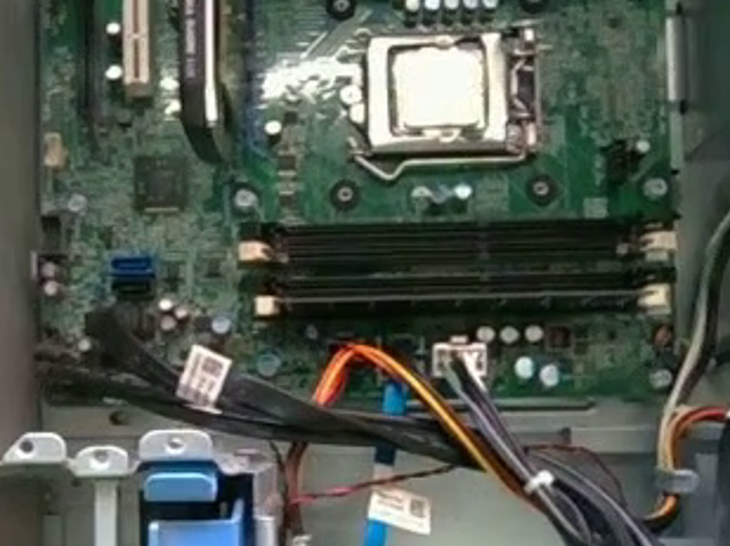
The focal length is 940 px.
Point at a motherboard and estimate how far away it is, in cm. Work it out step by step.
Location: (355, 69)
Edge pixels: (43, 119), (672, 119)
Span in pixels = 672 - 43 = 629 px
Real span ≈ 24.3 cm
Distance from the camera = focal length × real span / span in pixels = 940 × 24.3 / 629 = 36.3 cm
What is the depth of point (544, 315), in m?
0.354
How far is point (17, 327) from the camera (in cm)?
34.2
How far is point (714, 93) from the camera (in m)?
0.336
